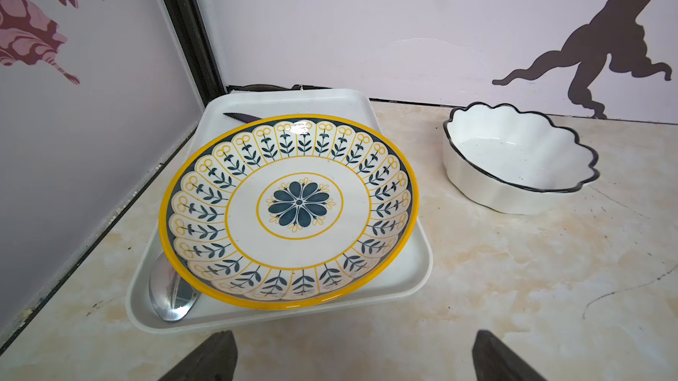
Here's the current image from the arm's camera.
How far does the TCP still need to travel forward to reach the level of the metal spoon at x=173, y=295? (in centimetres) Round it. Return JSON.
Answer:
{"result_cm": 7}
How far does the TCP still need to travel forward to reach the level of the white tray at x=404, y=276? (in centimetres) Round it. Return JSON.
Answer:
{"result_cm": 8}
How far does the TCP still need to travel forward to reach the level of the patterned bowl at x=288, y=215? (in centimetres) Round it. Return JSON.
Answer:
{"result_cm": 13}
